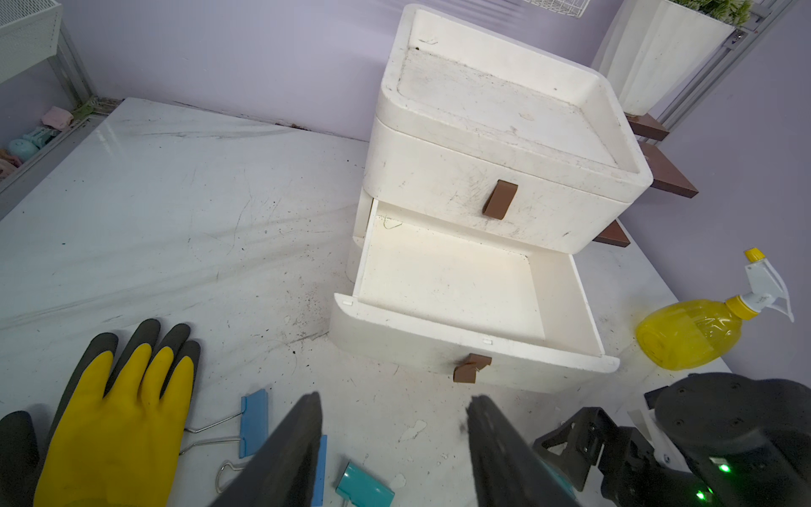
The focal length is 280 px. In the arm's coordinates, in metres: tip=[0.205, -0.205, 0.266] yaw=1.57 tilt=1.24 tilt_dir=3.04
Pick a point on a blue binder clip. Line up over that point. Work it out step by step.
Blue binder clip: at (254, 421)
Going straight down, the gripper lands at: (326, 491)
Offset right in the picture ≈ -0.080 m
Offset up in the picture ≈ 0.049 m
Picture right, in the arm's axes = (cos(yaw), sin(yaw)) = (cos(1.57), sin(1.57)) = (0.001, 1.000)
Picture up, in the arm's axes = (-sin(yaw), cos(yaw)) = (-1.000, 0.001)
Move = offset right · picture right + offset up · picture up = -0.080 · (0.001, 1.000) + 0.049 · (-1.000, 0.001) = (-0.049, -0.080) m
New position = tip + move = (0.205, -0.205) + (-0.049, -0.080) = (0.156, -0.285) m
Distance to move = √((-0.049)² + (-0.080)²) = 0.094 m
Lined up before moving (within 0.02 m)? 0.094 ≥ 0.02, so no
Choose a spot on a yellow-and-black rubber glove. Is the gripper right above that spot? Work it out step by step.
Yellow-and-black rubber glove: at (118, 417)
Going straight down, the gripper lands at: (326, 491)
Offset right in the picture ≈ -0.188 m
Offset up in the picture ≈ 0.042 m
Picture right, in the arm's axes = (cos(yaw), sin(yaw)) = (cos(1.57), sin(1.57)) = (0.001, 1.000)
Picture up, in the arm's axes = (-sin(yaw), cos(yaw)) = (-1.000, 0.001)
Move = offset right · picture right + offset up · picture up = -0.188 · (0.001, 1.000) + 0.042 · (-1.000, 0.001) = (-0.042, -0.188) m
New position = tip + move = (0.205, -0.205) + (-0.042, -0.188) = (0.163, -0.393) m
Distance to move = √((-0.042)² + (-0.188)²) = 0.193 m
Lined up (within 0.02 m)? 0.193 ≥ 0.02, so no
